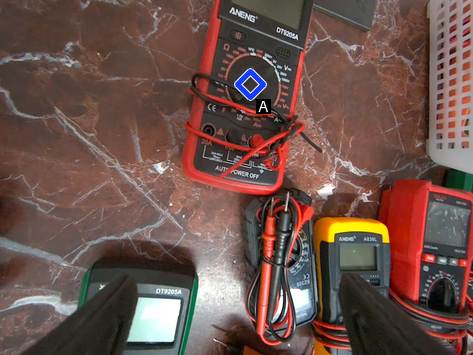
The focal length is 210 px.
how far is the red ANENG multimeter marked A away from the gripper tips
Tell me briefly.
The gap is 13 cm.
